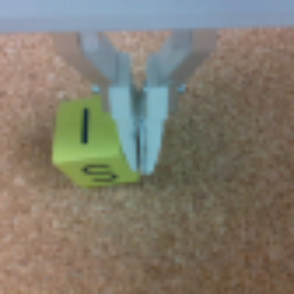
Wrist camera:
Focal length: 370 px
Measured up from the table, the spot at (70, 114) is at 4.7 cm.
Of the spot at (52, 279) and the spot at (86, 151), the spot at (86, 151) is higher.
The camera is 19.1 cm above the table.
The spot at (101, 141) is 4.9 cm above the table.
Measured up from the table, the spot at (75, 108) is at 4.7 cm.
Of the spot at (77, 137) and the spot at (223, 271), the spot at (223, 271) is lower.
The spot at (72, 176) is 1.8 cm above the table.
